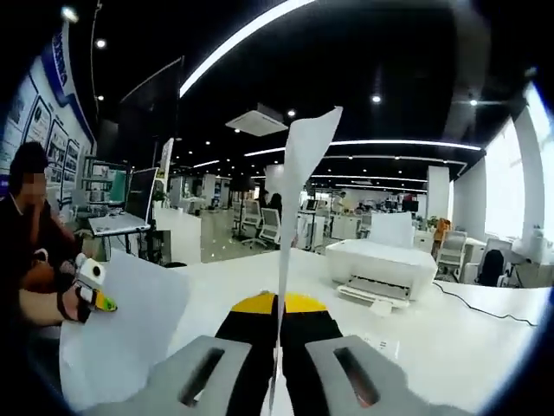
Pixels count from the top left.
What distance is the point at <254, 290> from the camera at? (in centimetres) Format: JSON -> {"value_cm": 54.8}
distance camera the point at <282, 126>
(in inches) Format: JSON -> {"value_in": 128.0}
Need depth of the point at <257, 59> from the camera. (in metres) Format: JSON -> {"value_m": 1.807}
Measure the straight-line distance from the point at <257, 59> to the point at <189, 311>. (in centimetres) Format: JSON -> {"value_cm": 268.8}
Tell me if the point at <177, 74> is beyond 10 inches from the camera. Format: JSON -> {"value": true}
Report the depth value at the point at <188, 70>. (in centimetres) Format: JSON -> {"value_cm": 175.0}
